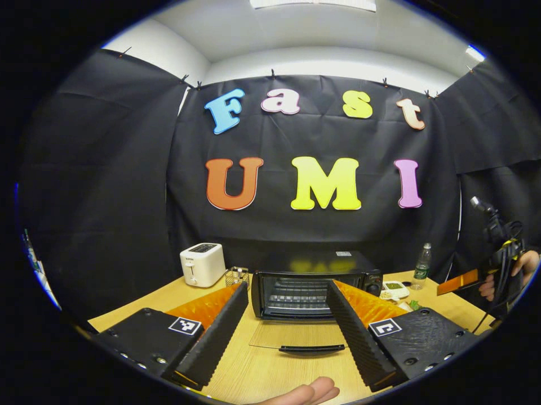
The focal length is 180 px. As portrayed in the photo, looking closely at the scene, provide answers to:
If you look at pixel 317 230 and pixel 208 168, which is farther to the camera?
pixel 208 168

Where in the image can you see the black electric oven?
(305, 281)

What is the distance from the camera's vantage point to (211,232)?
0.87 metres

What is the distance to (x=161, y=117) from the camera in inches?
30.33

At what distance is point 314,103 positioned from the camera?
841 mm

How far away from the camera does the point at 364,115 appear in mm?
805

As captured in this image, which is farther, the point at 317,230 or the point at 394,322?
the point at 317,230

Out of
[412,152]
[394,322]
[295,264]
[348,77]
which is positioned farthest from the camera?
[348,77]

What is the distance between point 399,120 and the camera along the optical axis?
0.74 metres

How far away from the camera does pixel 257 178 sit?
33.75 inches

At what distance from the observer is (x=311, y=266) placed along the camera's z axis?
1.380 ft

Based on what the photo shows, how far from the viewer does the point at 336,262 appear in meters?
0.44

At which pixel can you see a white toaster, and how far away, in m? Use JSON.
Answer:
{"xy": [203, 264], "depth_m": 0.577}

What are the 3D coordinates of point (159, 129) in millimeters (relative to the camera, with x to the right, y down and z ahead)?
(-627, -458, 780)

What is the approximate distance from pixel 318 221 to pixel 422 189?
1.986 ft

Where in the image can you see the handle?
(311, 349)

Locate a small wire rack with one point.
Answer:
[238, 275]

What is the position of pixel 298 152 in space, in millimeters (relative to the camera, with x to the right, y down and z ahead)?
(135, -279, 845)

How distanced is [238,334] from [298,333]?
152 millimetres

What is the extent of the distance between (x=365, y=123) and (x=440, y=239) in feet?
2.78

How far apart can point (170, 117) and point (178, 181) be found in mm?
448
